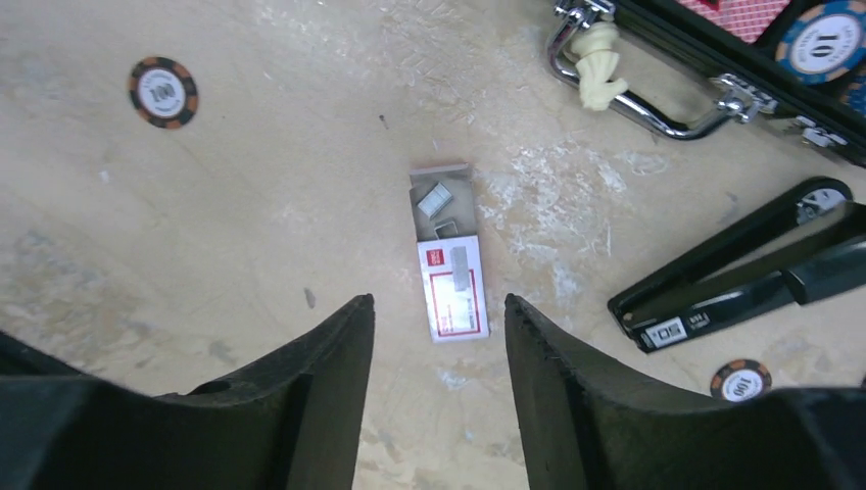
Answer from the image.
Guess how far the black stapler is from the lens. about 230 mm
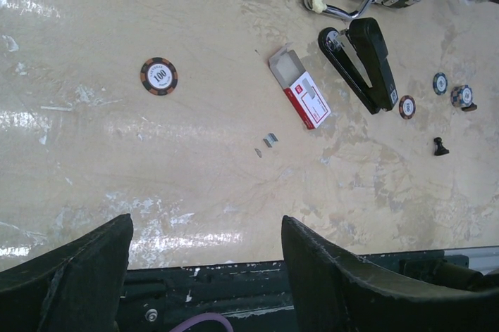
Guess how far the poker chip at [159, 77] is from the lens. about 322 mm
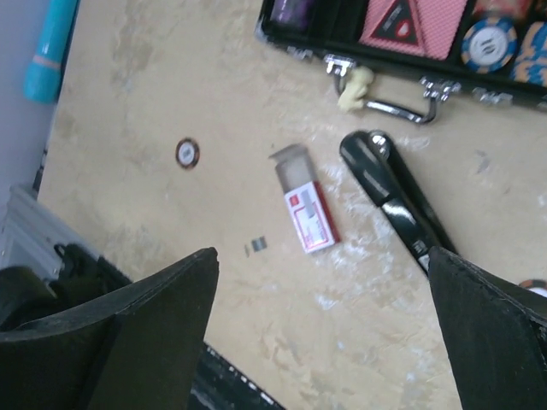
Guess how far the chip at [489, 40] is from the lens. about 288 mm
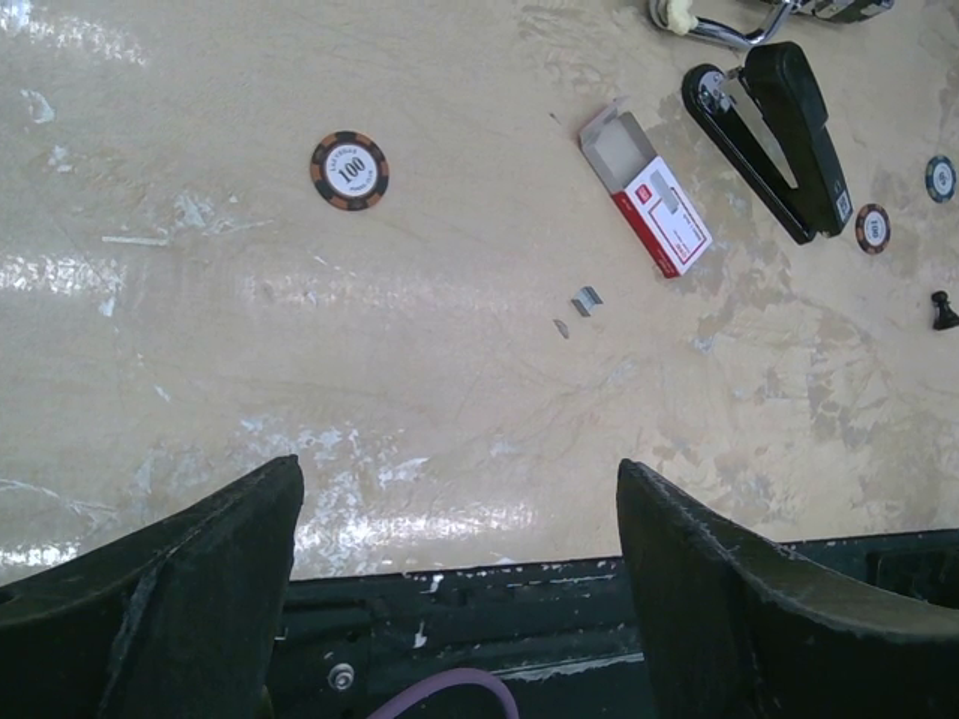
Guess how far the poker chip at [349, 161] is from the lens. about 327 mm
